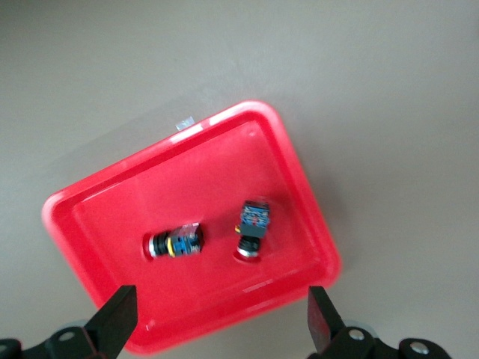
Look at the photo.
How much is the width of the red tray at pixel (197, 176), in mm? 327 millimeters
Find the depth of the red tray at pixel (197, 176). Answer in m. 0.381 meters
